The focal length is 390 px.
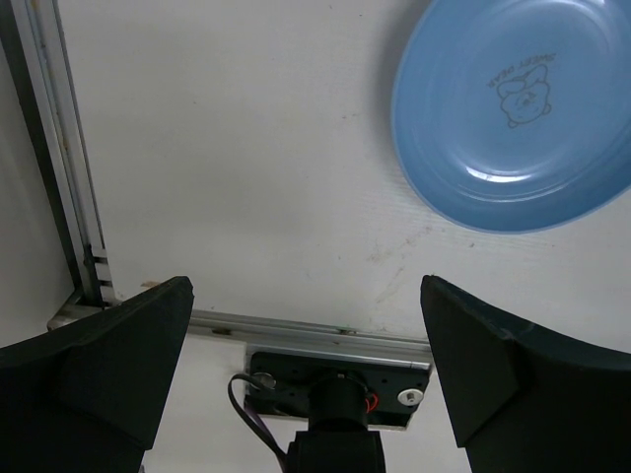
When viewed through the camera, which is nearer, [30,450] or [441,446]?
[30,450]

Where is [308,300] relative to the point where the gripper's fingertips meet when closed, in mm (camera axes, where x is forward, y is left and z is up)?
(229, 4, -41)

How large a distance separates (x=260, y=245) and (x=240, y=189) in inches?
2.21

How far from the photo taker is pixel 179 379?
443mm

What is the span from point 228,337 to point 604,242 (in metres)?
0.37

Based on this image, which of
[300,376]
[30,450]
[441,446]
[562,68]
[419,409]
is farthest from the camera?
[441,446]

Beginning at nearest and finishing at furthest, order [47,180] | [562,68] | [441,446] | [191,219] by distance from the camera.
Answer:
[562,68] < [191,219] < [47,180] < [441,446]

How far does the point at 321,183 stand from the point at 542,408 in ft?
0.84

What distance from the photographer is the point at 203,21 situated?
25.2 cm

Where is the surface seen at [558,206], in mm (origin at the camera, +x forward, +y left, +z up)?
(298, -187, 28)

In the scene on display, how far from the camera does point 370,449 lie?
32.8 cm

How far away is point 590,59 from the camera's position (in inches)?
10.01

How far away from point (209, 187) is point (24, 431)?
264mm

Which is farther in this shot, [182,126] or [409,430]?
[409,430]

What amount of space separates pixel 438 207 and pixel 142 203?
0.24 meters

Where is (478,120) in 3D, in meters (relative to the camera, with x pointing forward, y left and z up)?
(0.277, -0.116, 0.088)

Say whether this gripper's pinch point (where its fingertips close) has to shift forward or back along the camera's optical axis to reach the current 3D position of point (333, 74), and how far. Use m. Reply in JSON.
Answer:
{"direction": "forward", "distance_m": 0.118}

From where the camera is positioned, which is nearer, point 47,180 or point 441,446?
point 47,180

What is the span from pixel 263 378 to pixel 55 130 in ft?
1.06

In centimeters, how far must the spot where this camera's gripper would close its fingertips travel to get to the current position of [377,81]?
18.2

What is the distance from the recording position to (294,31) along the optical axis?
254 millimetres

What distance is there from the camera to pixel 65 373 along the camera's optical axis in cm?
7.7

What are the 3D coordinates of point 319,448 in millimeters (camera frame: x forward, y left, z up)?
(326, -1, -176)

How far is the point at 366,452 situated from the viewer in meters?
0.32

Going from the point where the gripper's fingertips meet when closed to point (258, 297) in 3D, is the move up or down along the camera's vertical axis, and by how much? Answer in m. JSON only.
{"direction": "down", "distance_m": 0.038}

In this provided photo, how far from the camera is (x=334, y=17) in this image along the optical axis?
0.25m

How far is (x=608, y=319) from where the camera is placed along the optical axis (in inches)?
14.99
